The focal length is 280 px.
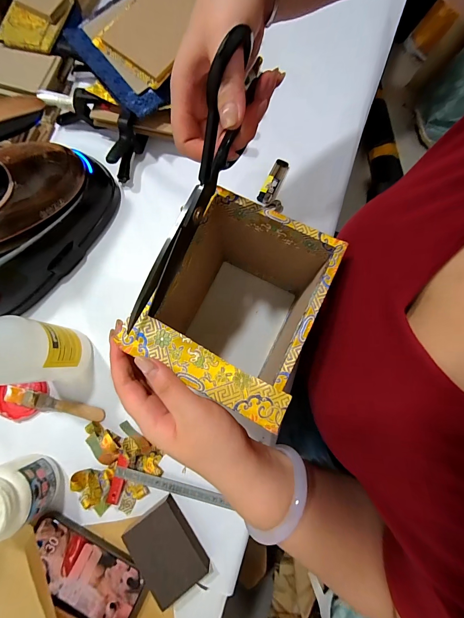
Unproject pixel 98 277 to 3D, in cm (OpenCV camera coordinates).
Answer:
(-21.1, -5.0, 44.0)

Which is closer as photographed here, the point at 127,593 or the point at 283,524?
the point at 283,524

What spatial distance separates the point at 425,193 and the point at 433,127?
1.408 m

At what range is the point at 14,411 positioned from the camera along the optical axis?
1.315ft

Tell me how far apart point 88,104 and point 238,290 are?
1.312 ft

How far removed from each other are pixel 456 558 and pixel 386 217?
24.0 cm

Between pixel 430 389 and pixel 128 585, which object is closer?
pixel 430 389

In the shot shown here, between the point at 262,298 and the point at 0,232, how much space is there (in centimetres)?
36.0

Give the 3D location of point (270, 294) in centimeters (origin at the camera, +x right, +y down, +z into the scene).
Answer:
(6.1, -2.2, 43.9)

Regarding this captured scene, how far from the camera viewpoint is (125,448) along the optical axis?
1.193 feet

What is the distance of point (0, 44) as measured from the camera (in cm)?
48.0

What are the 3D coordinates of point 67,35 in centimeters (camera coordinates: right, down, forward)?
(-25.9, -43.1, 43.9)

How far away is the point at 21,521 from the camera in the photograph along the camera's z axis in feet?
1.040

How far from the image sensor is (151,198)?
18.77 inches

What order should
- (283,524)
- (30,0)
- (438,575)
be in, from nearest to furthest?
(438,575)
(283,524)
(30,0)

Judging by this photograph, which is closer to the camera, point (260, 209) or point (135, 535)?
point (260, 209)

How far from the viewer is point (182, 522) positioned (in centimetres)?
36.2

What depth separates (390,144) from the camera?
1.210 meters

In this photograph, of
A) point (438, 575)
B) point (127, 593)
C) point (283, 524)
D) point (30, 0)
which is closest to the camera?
point (438, 575)

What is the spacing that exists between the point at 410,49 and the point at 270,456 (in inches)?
76.68

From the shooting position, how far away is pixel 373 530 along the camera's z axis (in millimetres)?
270

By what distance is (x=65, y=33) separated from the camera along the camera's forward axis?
0.445 meters

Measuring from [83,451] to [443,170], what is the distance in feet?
1.691
